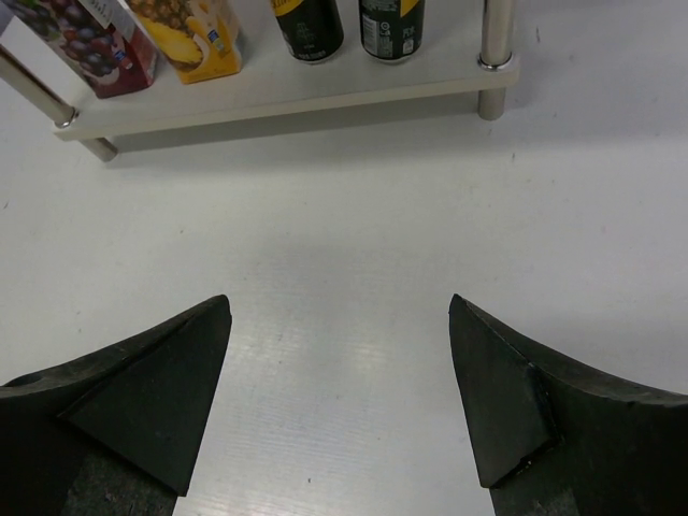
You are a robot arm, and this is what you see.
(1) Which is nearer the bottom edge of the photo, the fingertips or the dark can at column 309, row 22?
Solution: the fingertips
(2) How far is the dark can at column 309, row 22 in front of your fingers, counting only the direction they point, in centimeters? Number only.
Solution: 31.2
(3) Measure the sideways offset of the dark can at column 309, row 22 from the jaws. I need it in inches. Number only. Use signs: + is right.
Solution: -1.4
